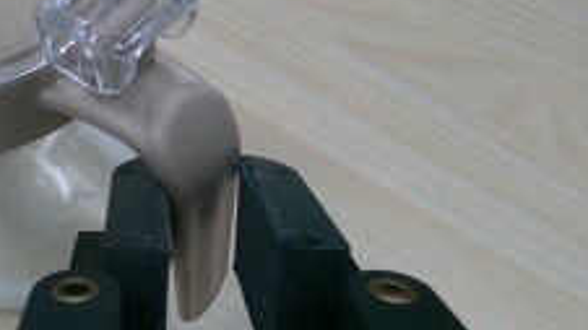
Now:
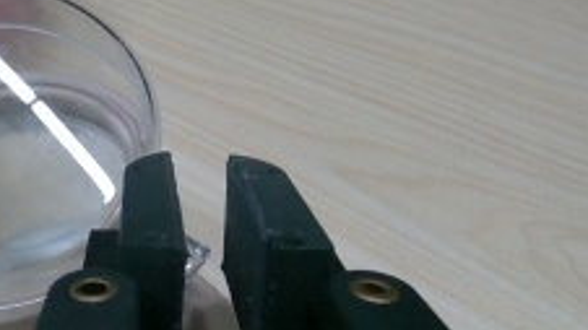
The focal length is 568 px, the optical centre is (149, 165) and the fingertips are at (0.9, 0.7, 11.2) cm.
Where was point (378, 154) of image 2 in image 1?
[395, 29]
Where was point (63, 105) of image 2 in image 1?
out of view
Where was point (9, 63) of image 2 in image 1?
out of view
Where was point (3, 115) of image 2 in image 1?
out of view
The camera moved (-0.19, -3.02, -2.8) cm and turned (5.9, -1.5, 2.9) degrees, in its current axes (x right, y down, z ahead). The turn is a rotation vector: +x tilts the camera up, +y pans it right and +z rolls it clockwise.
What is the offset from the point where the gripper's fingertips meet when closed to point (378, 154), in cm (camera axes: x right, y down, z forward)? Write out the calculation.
Match in image 1: (395, 29)
Lens distortion: small
Corrected for the turn = (395, 29) rotated by (-5.9, 1.5, -2.9) degrees = (402, 76)
Shift in y = 76 - 154 = -78 px
Pixels from centre = 76 - 165 = -89 px
Depth = (focal length * move down - pixels from centre * move ahead) / shift = (568 * (-3.02) - (-89) * (-2.8)) / (-78) = (-1715.36 - 249.2) / (-78) = -1964.56 / (-78) = 25.2 cm
Right of the camera = (x - centre x) * depth / focal length = (378 - 149) * 25.2 / 568 = 10.2 cm
Down from the camera = (y - centre y) * depth / focal length = (154 - 165) * 25.2 / 568 = -0.5 cm
Offset = (right, down, depth) - fingertips = (10.2, -0.5, 25.2) - (0.9, 0.7, 11.2) = (9.3, -1.2, 14.0) cm
Between the fingers? no
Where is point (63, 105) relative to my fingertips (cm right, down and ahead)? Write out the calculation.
Match in image 1: out of view, so can't triangulate
Depth: about 14.3 cm
Right of the camera = (x - centre x) * depth / focal length = (63 - 149) * 14.3 / 568 = -2.2 cm
Down from the camera = (y - centre y) * depth / focal length = (105 - 165) * 14.3 / 568 = -1.5 cm
Offset = (right, down, depth) - fingertips = (-2.2, -1.5, 14.3) - (0.9, 0.7, 11.2) = (-3.1, -2.2, 3.1) cm
Between the fingers? no
